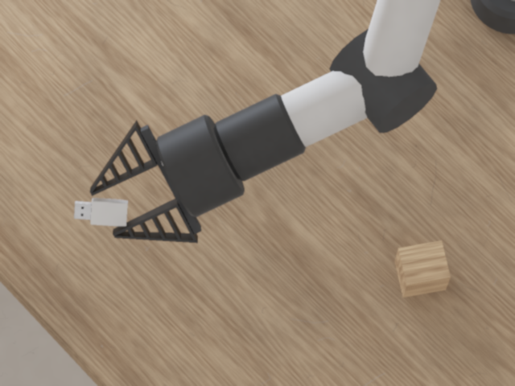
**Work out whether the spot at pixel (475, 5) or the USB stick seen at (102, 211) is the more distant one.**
The spot at pixel (475, 5)

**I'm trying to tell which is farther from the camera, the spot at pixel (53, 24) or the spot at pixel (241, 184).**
The spot at pixel (53, 24)

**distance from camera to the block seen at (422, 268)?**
1.29 metres

